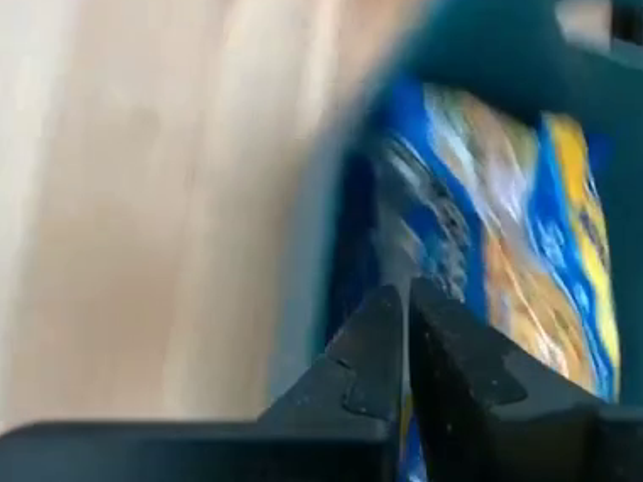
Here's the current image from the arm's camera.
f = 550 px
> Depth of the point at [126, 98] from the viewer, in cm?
18
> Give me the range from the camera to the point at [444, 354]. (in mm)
75
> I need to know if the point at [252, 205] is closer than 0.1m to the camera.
no
